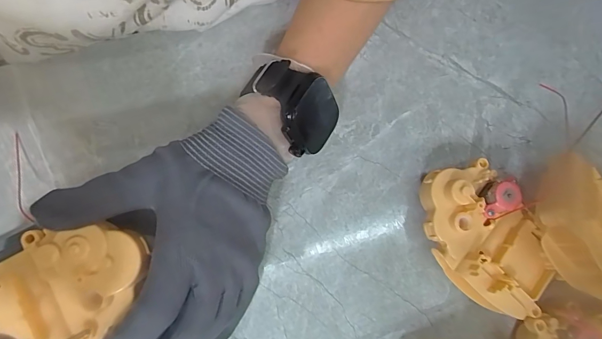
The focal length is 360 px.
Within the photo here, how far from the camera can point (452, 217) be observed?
227 millimetres

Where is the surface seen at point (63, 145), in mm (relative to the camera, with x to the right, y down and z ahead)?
(-172, -18, 263)

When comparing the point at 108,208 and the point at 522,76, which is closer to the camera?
the point at 108,208

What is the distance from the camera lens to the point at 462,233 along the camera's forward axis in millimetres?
226

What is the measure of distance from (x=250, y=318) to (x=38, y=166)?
18.6cm

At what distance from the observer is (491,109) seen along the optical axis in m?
0.275

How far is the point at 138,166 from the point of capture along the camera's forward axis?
195 millimetres

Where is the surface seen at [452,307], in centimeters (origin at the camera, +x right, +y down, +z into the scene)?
(10.9, 9.9, 25.4)

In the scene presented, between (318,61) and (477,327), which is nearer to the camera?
(318,61)

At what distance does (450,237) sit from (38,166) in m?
0.290

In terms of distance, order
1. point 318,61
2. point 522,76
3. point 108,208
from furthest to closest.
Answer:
1. point 522,76
2. point 318,61
3. point 108,208

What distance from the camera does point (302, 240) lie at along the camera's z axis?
10.09 inches

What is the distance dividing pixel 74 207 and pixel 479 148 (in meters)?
0.268

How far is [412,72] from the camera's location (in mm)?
277

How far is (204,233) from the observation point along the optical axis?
18.9 centimetres

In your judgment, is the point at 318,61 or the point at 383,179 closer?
the point at 318,61

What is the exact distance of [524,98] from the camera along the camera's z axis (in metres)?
0.275

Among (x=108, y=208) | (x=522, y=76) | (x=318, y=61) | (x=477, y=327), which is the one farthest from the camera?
(x=522, y=76)

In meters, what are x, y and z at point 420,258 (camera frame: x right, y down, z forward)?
(0.087, 0.064, 0.256)

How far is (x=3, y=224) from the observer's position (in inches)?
9.96

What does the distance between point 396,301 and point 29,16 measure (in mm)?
283

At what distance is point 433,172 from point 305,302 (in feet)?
0.414
